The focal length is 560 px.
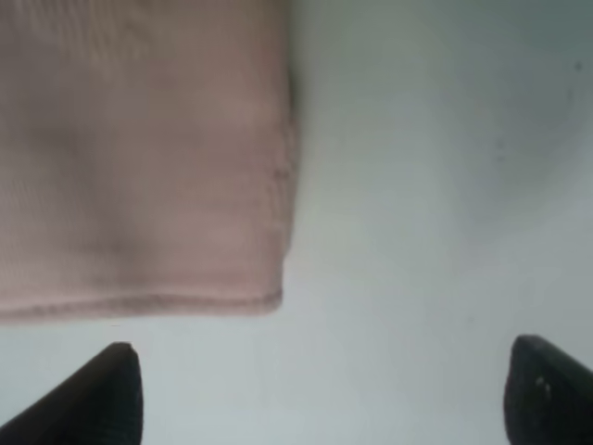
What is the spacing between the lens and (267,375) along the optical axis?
16.0cm

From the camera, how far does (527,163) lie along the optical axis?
0.435 ft

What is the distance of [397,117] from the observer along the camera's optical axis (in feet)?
0.404

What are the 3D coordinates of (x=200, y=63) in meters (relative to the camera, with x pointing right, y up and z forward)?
(-0.019, 0.032, 0.116)

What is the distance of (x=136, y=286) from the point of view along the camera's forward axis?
14.1 centimetres

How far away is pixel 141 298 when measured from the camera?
0.469 feet

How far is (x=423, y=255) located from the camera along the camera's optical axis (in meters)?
0.144

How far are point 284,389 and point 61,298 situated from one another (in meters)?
0.066

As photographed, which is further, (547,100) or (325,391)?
(325,391)

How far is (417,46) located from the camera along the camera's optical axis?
115mm

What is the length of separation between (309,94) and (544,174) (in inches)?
2.34

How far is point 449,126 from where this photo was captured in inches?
4.91

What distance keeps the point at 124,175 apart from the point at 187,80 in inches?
1.06

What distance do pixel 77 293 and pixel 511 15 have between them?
0.386 ft

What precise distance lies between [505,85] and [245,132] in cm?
5.7

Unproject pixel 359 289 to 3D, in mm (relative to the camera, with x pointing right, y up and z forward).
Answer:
(17, -18, 148)

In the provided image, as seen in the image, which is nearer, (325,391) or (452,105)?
(452,105)

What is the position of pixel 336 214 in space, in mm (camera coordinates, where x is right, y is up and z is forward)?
(10, 1, 137)

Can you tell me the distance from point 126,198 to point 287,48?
0.050 m

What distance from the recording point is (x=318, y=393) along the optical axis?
0.163 m
